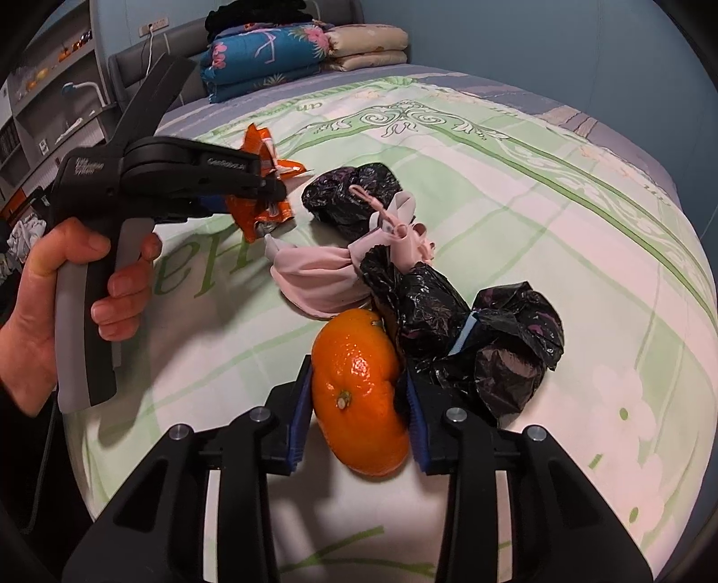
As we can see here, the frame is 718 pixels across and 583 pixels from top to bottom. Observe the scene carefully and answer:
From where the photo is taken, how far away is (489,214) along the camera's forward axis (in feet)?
0.717

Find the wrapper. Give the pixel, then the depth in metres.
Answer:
[265, 215], 0.206 metres

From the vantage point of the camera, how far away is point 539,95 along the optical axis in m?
0.891

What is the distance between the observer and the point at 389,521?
3.48 inches

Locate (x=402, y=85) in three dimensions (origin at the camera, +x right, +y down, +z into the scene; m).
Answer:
(0.116, -0.552, 0.582)

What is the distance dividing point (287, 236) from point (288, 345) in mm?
102

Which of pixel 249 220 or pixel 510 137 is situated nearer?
pixel 249 220

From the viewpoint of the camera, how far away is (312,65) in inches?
42.16

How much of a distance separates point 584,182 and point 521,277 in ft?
0.745

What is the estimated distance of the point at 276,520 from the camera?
8.8 cm

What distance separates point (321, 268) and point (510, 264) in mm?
136

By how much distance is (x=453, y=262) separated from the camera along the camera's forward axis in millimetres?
188

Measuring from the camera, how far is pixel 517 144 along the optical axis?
0.318m

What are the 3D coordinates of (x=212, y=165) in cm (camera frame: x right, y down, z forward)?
(-7.6, -6.5, 11.8)

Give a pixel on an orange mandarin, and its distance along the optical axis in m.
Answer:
(359, 395), 0.094 m

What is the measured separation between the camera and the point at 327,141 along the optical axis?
1.149 feet

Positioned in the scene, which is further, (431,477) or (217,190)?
(217,190)

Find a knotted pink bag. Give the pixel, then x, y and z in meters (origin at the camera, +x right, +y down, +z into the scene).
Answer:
(314, 278), at (-0.025, -0.007, 0.153)

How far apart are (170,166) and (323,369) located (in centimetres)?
11.6

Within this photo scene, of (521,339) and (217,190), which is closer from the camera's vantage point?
(521,339)
